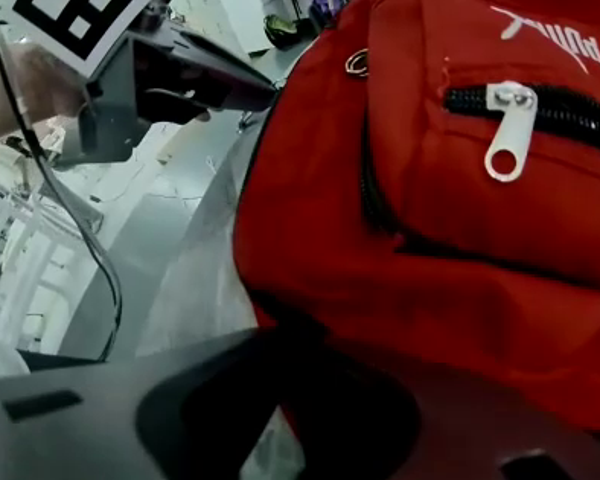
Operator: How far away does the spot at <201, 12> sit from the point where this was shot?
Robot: about 182.3cm
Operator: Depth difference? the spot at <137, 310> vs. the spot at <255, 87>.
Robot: about 98.1cm
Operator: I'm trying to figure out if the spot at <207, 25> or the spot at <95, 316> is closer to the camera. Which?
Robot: the spot at <95, 316>
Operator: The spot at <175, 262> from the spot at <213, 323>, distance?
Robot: about 6.1cm
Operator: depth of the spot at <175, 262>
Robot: about 15.7cm
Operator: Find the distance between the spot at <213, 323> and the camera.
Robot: about 12.7cm
